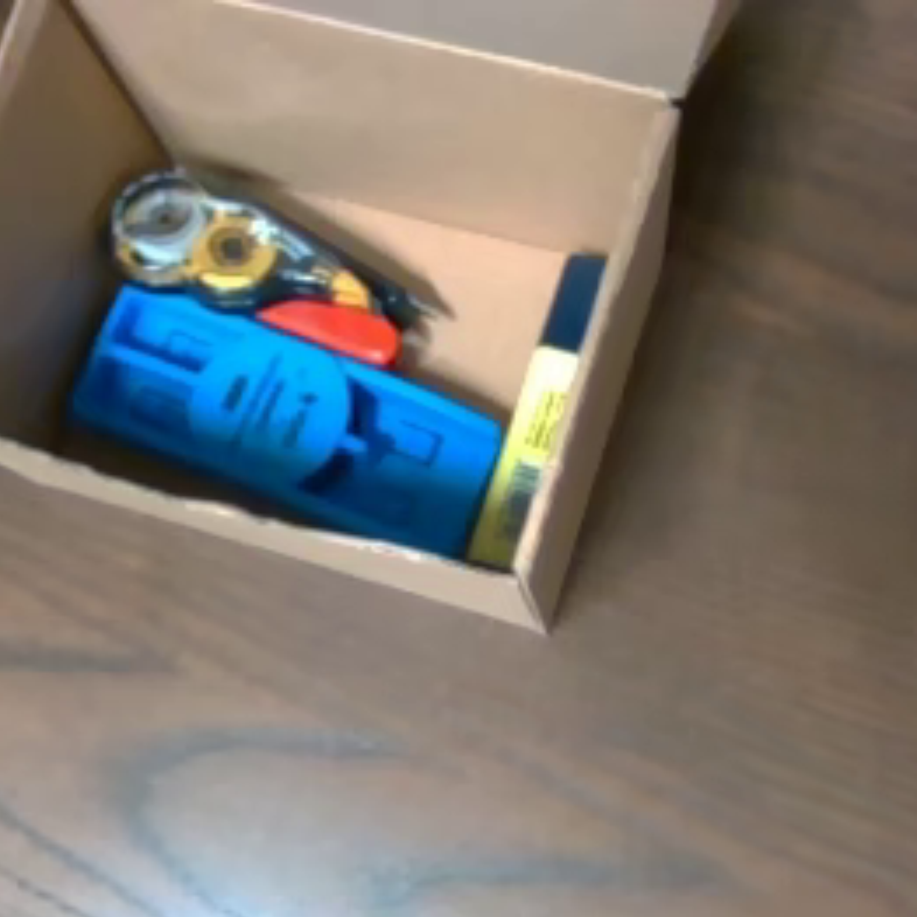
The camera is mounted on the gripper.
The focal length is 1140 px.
width (the blue whiteboard duster seen at 204,386) (m):
0.05
the box camera distance (m):
0.34
approx. length of the blue whiteboard duster seen at 204,386 (m):
0.14
range to the blue whiteboard duster seen at 204,386 (m):
0.38
